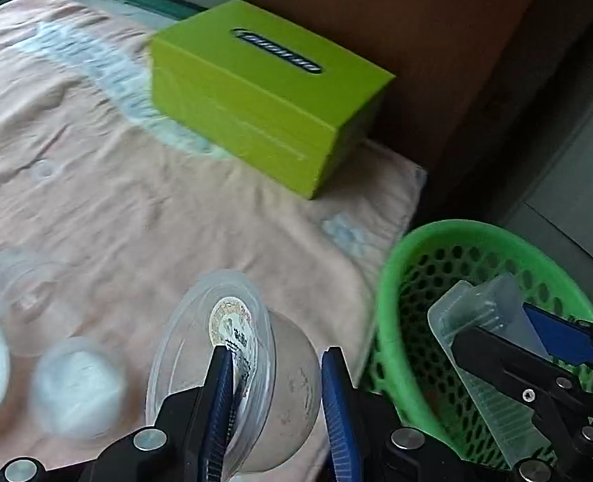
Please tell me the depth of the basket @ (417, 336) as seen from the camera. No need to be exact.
47 cm
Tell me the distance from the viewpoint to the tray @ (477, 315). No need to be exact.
18 cm
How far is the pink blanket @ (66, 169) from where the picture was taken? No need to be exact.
34 cm
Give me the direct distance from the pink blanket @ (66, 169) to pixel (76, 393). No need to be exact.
21 cm
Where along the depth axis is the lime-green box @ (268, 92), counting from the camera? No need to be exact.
34 cm
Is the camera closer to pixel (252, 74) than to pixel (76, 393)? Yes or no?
No
